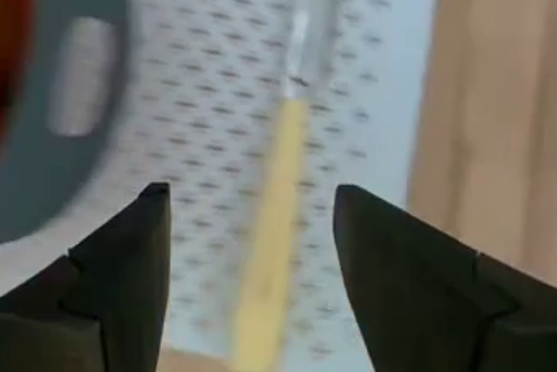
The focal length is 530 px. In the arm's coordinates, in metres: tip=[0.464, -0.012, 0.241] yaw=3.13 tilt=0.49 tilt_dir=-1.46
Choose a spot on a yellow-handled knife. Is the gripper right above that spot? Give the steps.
Yellow-handled knife: pixel (287, 176)
Where the gripper would land: (244, 194)
Gap right in the picture ≈ 0.017 m
Gap up in the picture ≈ 0.007 m
Picture right, in the arm's axes = (cos(yaw), sin(yaw)) = (cos(3.13), sin(3.13)) = (-1.000, 0.012)
Picture up, in the arm's axes = (-sin(yaw), cos(yaw)) = (-0.012, -1.000)
Move = gap right × picture right + gap up × picture up = 0.017 × (-1.000, 0.012) + 0.007 × (-0.012, -1.000) = (-0.017, -0.007) m
Target = tip + move = (0.464, -0.012) + (-0.017, -0.007) = (0.447, -0.019) m
Distance to move = √((-0.017)² + (-0.007)²) = 0.018 m
Lined up (within 0.02 m)? 0.018 < 0.02, so yes
